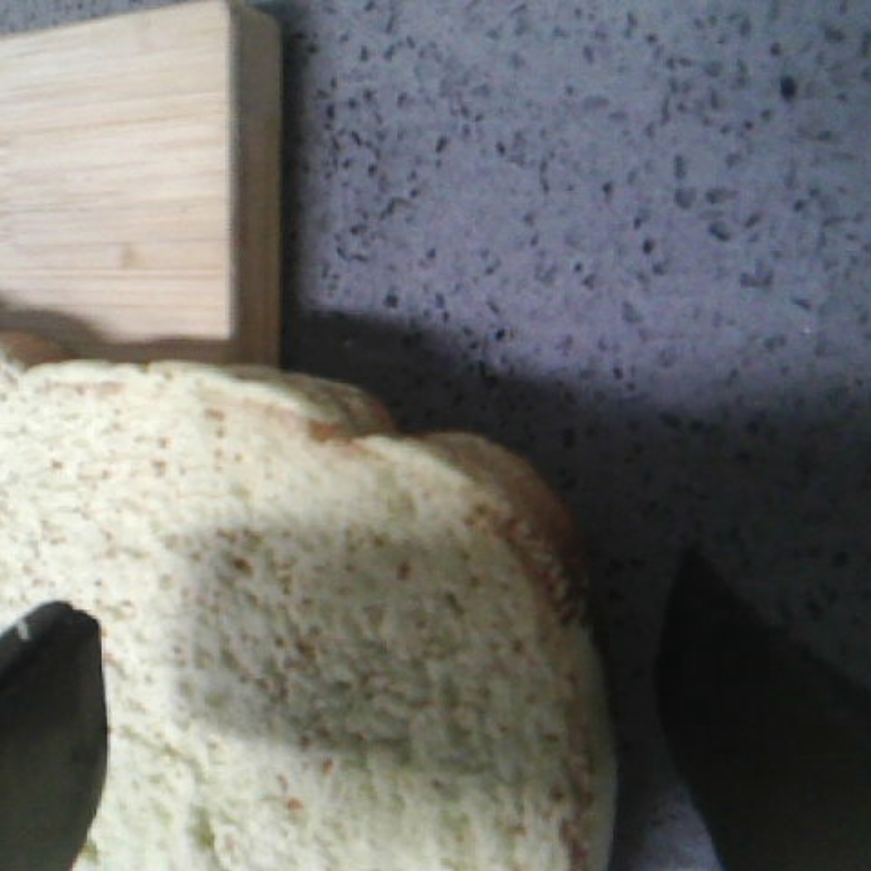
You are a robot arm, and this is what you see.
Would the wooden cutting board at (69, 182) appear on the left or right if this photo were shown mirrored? right
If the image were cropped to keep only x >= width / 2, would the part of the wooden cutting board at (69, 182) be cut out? yes
